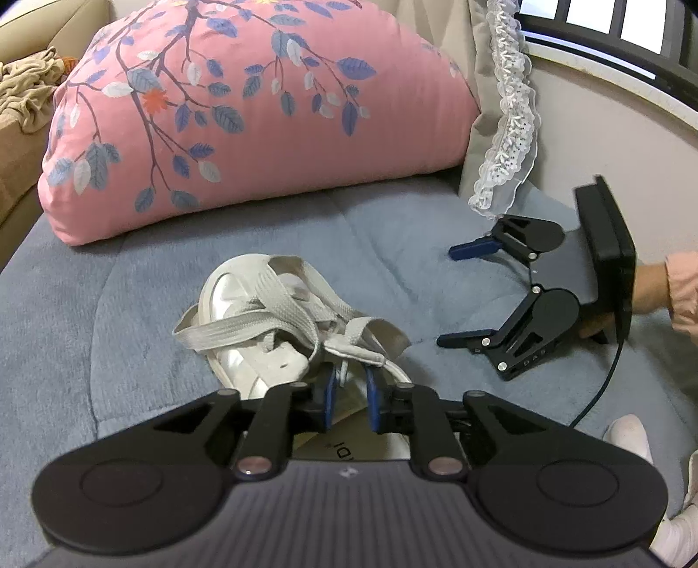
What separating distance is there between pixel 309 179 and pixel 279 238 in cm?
9.3

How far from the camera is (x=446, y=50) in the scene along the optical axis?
457 mm

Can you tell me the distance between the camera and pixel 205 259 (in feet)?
1.004

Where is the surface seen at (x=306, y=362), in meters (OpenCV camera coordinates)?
(-0.020, 0.031, 0.147)

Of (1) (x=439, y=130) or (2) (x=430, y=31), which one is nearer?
(1) (x=439, y=130)

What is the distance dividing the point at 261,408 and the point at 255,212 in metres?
0.344

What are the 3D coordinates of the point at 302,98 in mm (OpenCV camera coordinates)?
(-50, -211, 301)

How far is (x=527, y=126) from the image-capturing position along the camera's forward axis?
0.416 metres

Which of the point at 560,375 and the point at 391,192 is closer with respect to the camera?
the point at 560,375

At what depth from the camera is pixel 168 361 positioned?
0.698 feet

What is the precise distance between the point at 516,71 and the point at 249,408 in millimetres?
596

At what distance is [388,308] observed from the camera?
0.307 meters

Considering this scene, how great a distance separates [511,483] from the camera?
0.165 ft

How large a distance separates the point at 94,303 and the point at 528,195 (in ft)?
2.022

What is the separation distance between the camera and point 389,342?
178 millimetres

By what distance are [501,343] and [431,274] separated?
0.117 m

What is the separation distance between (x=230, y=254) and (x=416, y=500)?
312 millimetres

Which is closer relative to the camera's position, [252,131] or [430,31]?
[252,131]

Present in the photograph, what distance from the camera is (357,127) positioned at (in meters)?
0.357

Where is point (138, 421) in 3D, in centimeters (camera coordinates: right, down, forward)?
(-14.2, 8.5, 17.2)

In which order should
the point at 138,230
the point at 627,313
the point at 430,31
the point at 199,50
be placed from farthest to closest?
the point at 430,31, the point at 138,230, the point at 199,50, the point at 627,313

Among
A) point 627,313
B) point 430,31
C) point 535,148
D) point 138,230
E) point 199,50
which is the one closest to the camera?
point 627,313

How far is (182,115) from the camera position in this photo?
247 millimetres
